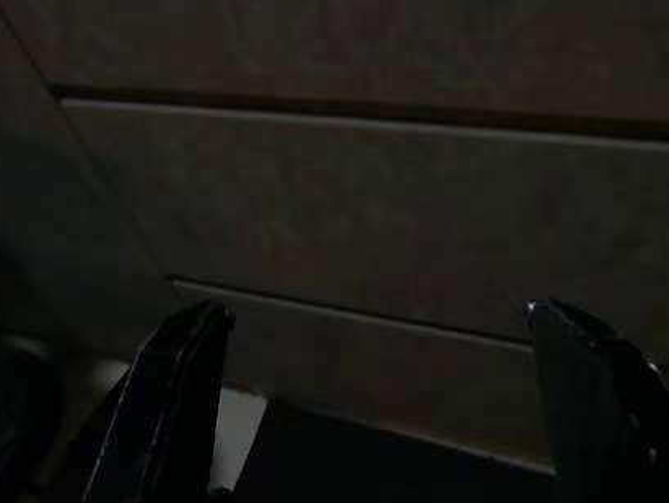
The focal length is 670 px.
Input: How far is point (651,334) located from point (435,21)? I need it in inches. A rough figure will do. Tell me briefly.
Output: Around 12 inches, point to point.
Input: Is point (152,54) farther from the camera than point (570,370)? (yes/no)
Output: yes
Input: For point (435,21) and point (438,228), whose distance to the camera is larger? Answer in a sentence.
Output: Point (438,228) is deeper.
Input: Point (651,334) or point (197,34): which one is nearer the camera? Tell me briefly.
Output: Point (197,34), I think.
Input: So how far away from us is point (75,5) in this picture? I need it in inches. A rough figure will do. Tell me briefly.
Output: Depth: 17 inches.
